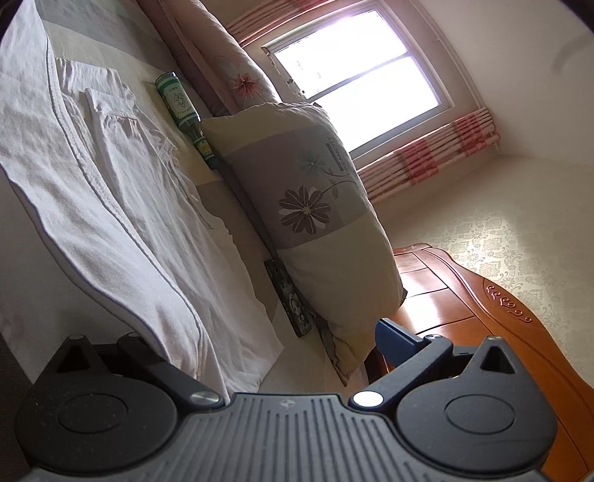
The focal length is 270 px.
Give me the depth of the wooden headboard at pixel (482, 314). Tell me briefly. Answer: It's roughly 0.88 meters from the lens.
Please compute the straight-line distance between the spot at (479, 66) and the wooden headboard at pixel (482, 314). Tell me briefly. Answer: Around 2.51 meters, point to point.
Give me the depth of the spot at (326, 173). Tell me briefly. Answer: I'd say 0.60 meters.
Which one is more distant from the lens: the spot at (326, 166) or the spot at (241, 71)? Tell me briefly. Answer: The spot at (241, 71) lies farther out.
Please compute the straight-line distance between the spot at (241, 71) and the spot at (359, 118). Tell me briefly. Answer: 2.07 meters or so.
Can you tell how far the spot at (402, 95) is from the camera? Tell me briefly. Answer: The spot at (402, 95) sits about 2.40 meters away.
